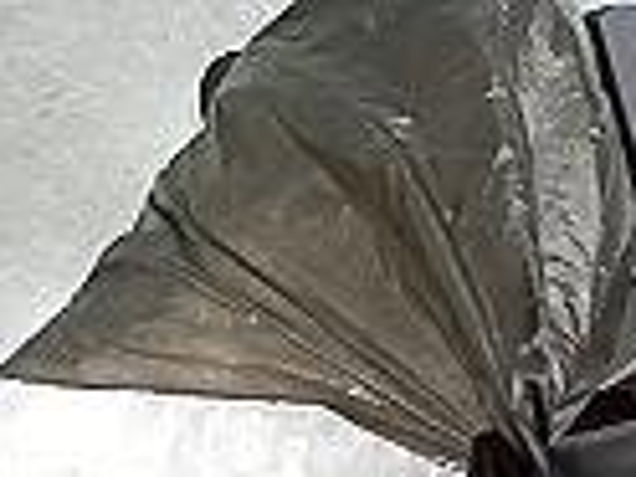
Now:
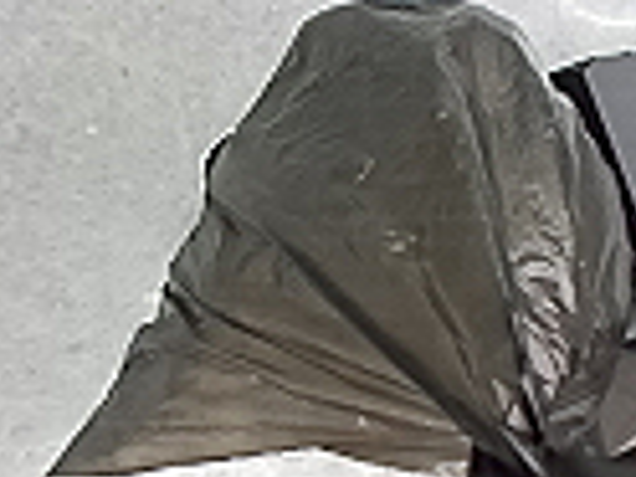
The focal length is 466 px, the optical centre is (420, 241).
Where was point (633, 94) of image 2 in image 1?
out of view
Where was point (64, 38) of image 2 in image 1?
out of view
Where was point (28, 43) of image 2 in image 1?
out of view
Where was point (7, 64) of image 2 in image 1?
out of view
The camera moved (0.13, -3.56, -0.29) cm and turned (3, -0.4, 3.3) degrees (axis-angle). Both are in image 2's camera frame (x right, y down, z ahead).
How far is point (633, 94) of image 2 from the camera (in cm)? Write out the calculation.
In image 1: out of view, so can't triangulate
Depth: about 52.1 cm
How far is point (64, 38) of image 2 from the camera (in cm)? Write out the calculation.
In image 1: out of view, so can't triangulate
Depth: about 65.2 cm
